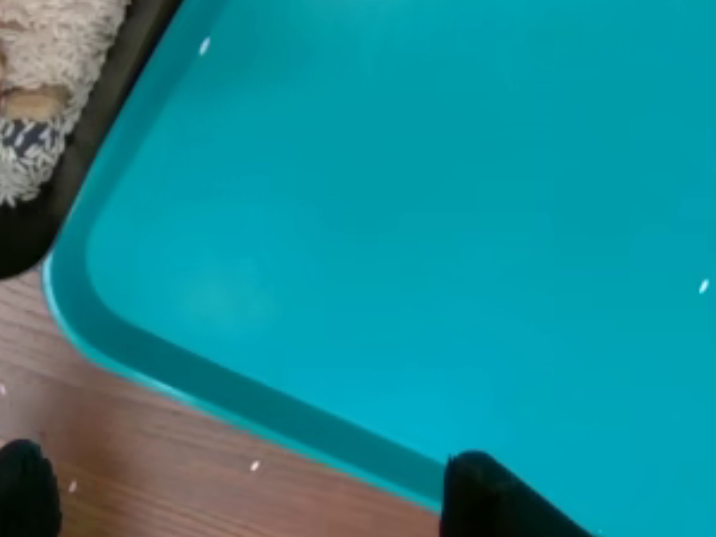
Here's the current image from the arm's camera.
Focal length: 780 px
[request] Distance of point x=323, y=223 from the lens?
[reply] 30.3 centimetres
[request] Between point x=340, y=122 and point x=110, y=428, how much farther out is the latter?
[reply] 5.6 centimetres
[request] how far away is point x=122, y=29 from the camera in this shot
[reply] 24.8 centimetres
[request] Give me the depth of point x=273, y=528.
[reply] 38.8 centimetres
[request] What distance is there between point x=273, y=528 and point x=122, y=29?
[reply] 25.3 centimetres
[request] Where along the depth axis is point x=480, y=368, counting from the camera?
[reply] 35.6 centimetres
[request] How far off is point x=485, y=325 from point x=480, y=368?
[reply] 2.3 centimetres
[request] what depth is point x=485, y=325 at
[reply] 34.4 centimetres
